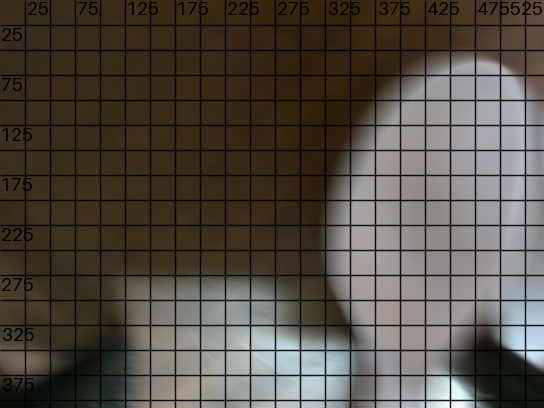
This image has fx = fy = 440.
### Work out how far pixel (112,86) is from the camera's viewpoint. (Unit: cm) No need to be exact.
About 8 cm.

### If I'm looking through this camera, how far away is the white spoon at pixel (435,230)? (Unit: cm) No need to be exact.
About 8 cm.

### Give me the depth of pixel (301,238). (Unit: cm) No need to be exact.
About 8 cm.

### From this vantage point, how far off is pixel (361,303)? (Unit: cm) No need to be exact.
About 8 cm.

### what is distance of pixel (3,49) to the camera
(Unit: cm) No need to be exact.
About 8 cm.

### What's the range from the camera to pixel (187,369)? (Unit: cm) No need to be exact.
About 10 cm.

